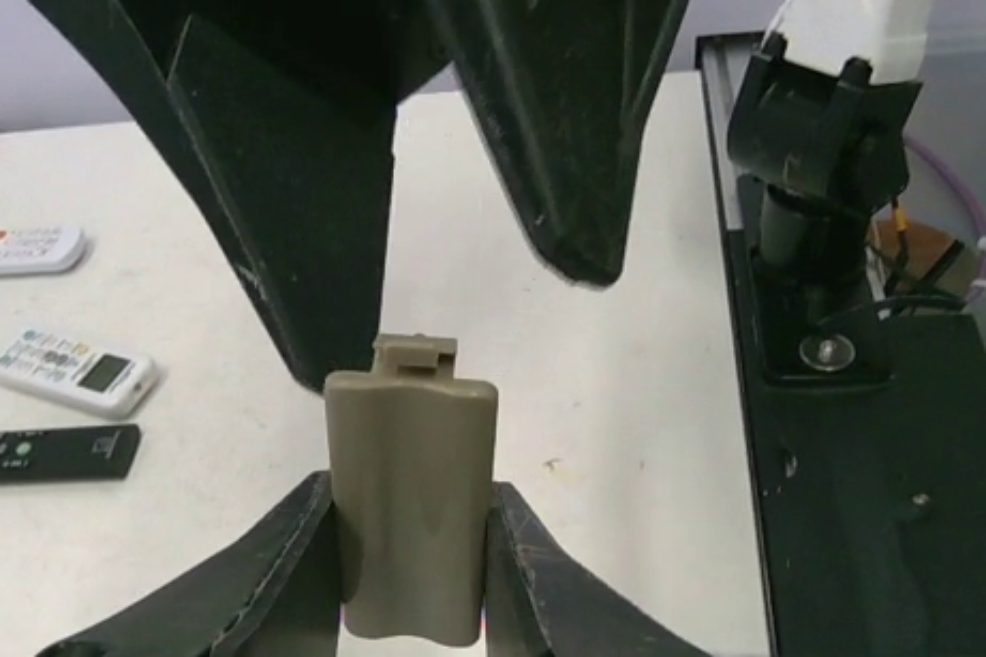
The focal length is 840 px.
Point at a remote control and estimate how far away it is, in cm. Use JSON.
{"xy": [409, 486], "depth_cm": 12.4}
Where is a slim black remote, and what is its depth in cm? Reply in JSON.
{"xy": [22, 454], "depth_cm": 53.1}
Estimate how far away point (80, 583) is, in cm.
47.5
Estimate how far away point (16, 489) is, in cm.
53.0
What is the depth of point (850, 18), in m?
0.397
